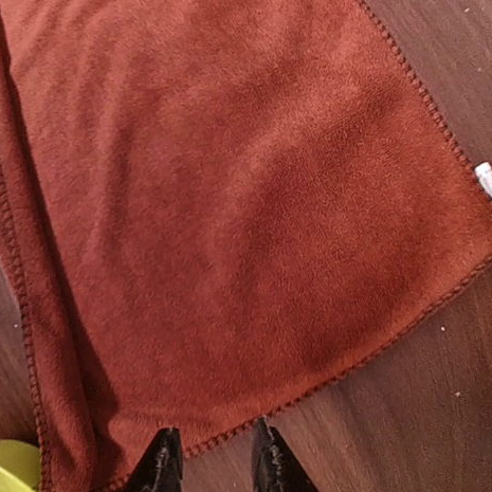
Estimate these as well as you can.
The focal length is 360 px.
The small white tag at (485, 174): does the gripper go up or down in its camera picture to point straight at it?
up
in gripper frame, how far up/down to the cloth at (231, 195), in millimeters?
up by 46 mm
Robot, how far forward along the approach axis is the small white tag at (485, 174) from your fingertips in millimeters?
~80 mm
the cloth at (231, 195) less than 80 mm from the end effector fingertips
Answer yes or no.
no
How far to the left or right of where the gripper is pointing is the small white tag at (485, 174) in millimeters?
right by 133 mm
